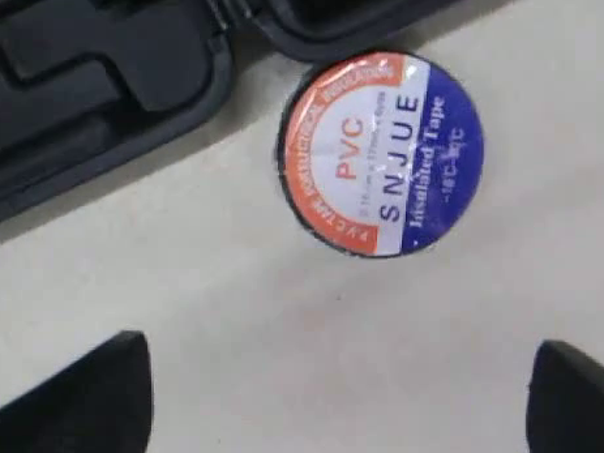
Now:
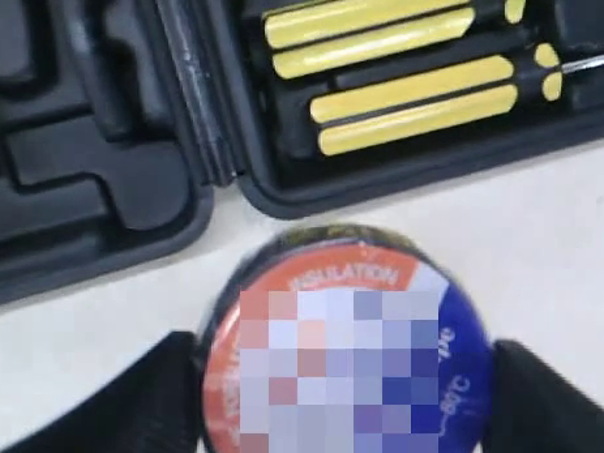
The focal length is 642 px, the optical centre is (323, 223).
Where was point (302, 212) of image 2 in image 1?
[339, 48]
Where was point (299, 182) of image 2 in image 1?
[331, 13]
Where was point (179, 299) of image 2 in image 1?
[224, 185]
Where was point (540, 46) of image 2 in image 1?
out of view
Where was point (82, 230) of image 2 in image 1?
[96, 118]
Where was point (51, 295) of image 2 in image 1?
[86, 202]
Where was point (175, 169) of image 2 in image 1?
[186, 30]
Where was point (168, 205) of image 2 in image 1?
[188, 76]
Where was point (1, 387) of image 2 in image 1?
[59, 306]
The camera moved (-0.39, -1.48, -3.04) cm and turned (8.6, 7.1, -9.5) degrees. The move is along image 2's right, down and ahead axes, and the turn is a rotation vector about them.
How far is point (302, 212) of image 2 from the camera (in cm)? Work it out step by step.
Match in image 1: (339, 48)
Lens distortion: small
Corrected for the turn = (339, 48) rotated by (-8.6, -7.1, 9.5) degrees = (280, 146)
Disparity in y = 146 - 212 = -66 px
Pixels from centre = 146 - 223 = -77 px
Depth = (focal length * move down - pixels from centre * move ahead) / disparity = (642 * (-1.48) - (-77) * (-3.04)) / (-66) = (-950.16 - 234.08) / (-66) = -1184.24 / (-66) = 17.9 cm
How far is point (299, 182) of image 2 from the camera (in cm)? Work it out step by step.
Match in image 1: (331, 13)
Lens distortion: small
Corrected for the turn = (331, 13) rotated by (-8.6, -7.1, 9.5) degrees = (278, 112)
Disparity in y = 112 - 182 = -70 px
Pixels from centre = 112 - 223 = -111 px
Depth = (focal length * move down - pixels from centre * move ahead) / disparity = (642 * (-1.48) - (-111) * (-3.04)) / (-70) = (-950.16 - 337.44) / (-70) = -1287.6 / (-70) = 18.4 cm
